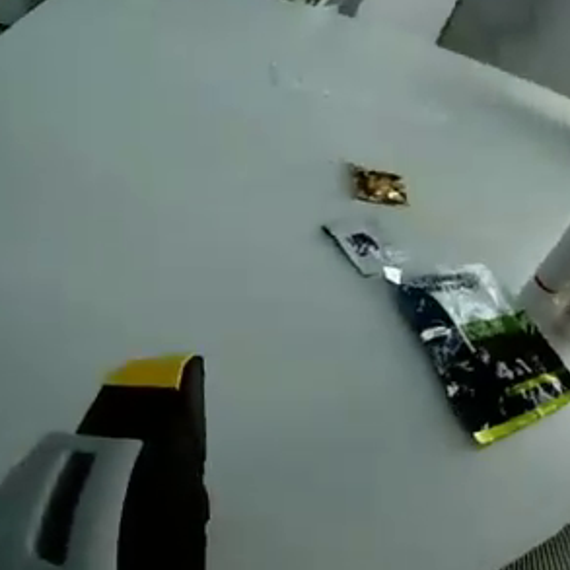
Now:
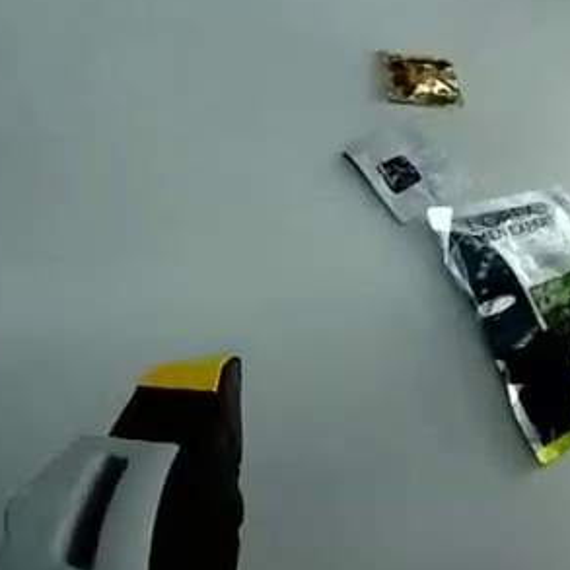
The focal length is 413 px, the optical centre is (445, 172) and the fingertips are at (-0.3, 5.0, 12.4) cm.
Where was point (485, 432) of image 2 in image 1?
[429, 423]
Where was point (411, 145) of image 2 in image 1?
[372, 227]
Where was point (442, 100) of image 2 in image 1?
[394, 201]
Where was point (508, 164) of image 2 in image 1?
[444, 247]
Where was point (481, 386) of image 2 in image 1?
[426, 387]
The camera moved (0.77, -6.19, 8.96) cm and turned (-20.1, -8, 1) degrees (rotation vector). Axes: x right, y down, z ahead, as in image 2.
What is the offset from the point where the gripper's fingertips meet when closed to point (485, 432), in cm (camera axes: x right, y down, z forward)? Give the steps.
In image 1: (429, 423)
Lens distortion: large, but it has little effect on this depth
With the camera's turn undone = (429, 423) rotated by (20.1, 8, -1) degrees = (488, 254)
Shift in y = 254 - 432 = -178 px
Pixels from centre = 254 - 172 = 82 px
Depth = (focal length * move down - pixels from centre * move ahead) / shift = (413 * (-6.19) - 82 * 8.96) / (-178) = (-2556.47 - 734.72) / (-178) = -3291.19 / (-178) = 18.5 cm
Right of the camera ~ 2.1 cm
Down from the camera ~ 13.7 cm
From the fingertips = (right, down, depth) - fingertips = (2.1, 13.7, 18.5) - (-0.3, 5.0, 12.4) = (2.4, 8.7, 6.1) cm
Between the fingers? no
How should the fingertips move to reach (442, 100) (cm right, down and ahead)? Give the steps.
In image 1: (394, 201)
Lens distortion: small
With the camera's turn undone = (394, 201) rotated by (20.1, 8, -1) degrees = (451, 53)
Shift in y = 53 - 100 = -47 px
Pixels from centre = 53 - 172 = -119 px
Depth = (focal length * move down - pixels from centre * move ahead) / shift = (413 * (-6.19) - (-119) * 8.96) / (-47) = (-2556.47 - (-1066.24)) / (-47) = -1490.23 / (-47) = 31.7 cm
Right of the camera = (x - centre x) * depth / focal length = (442 - 445) * 31.7 / 413 = -0.2 cm
Down from the camera = (y - centre y) * depth / focal length = (100 - 172) * 31.7 / 413 = -5.5 cm
From the fingertips = (right, down, depth) - fingertips = (-0.2, -5.5, 31.7) - (-0.3, 5.0, 12.4) = (0.1, -10.5, 19.3) cm
Between the fingers? no
